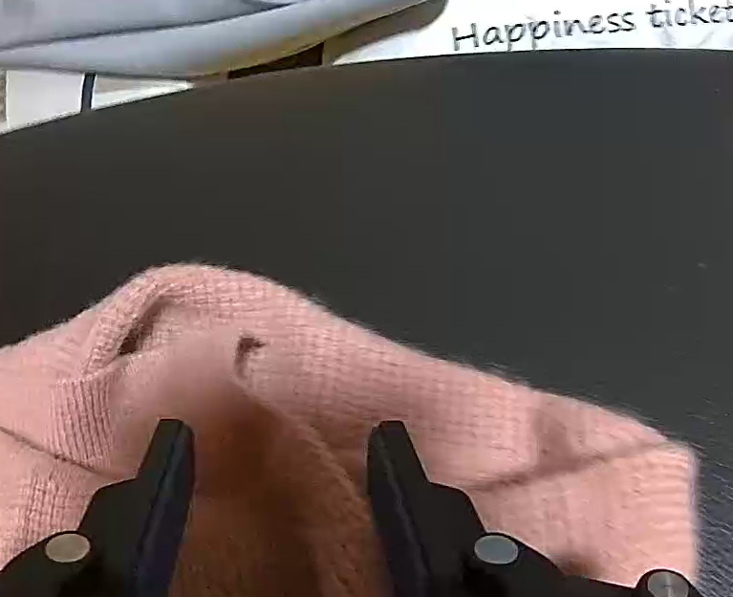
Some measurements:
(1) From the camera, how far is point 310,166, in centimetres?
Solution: 22.4 cm
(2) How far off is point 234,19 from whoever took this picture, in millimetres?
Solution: 466 mm
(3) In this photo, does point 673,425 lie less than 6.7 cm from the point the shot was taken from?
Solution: nope
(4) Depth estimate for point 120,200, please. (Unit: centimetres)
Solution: 23.4 cm
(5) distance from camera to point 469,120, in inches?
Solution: 8.8 in
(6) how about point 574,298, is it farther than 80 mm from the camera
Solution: yep
